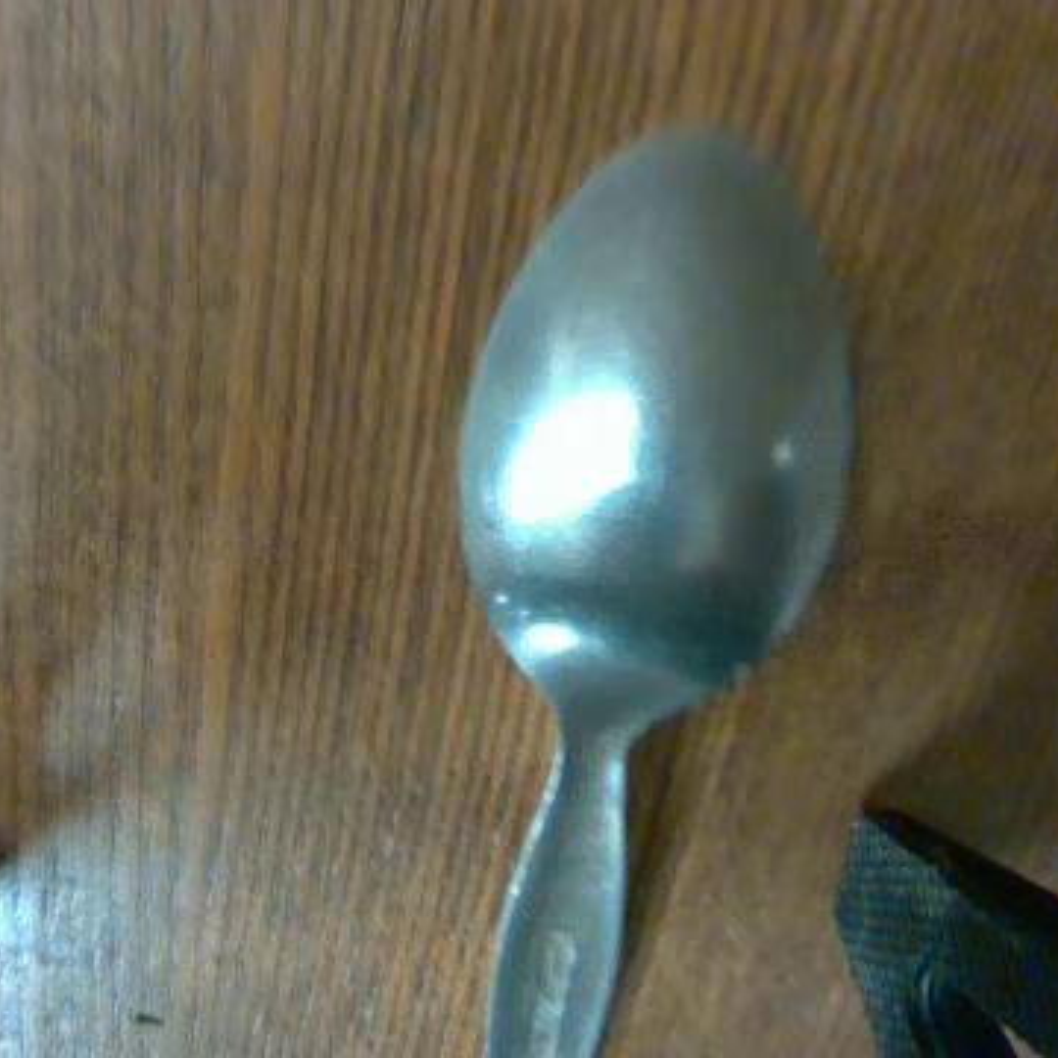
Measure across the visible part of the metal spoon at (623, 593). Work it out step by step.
Physical size ≈ 2.9 cm
Edge pixels: (486, 600), (812, 584)
Apparent size = √((812 − 486)² + (600 − 584)²) = 326 px
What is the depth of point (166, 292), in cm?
8.0
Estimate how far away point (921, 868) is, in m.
0.082
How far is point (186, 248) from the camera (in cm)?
7.8
